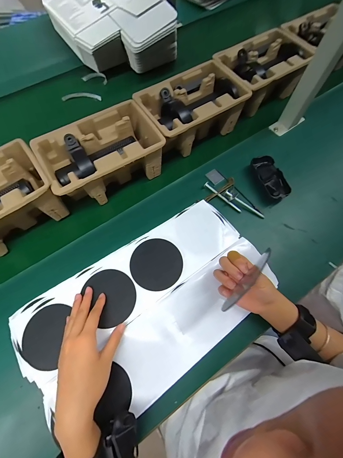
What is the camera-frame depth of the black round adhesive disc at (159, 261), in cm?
40.2
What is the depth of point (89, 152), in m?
0.41
